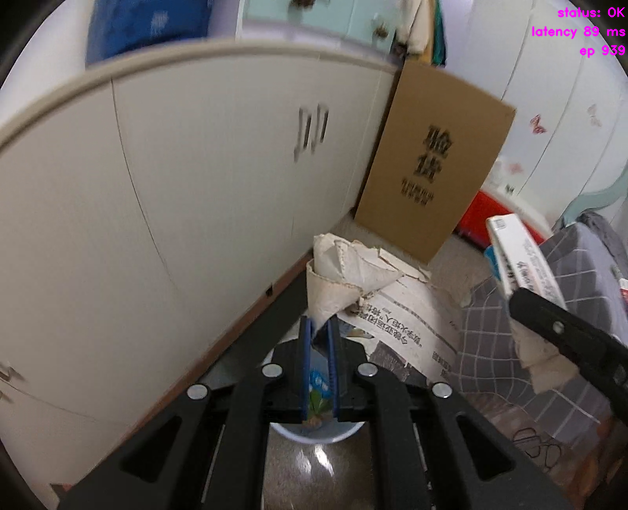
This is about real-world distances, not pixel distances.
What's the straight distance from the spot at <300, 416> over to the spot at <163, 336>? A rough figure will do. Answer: 485mm
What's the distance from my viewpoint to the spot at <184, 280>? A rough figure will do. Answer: 406mm
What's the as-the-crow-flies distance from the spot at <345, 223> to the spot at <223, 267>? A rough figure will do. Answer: 774mm
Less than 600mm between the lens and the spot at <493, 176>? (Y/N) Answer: N
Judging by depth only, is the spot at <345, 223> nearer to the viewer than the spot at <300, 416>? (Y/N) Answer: N
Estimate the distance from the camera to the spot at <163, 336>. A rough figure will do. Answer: 418mm
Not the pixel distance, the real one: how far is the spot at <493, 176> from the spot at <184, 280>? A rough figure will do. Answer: 1479mm
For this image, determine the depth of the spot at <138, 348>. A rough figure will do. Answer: 357mm
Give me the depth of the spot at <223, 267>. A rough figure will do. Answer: 502mm
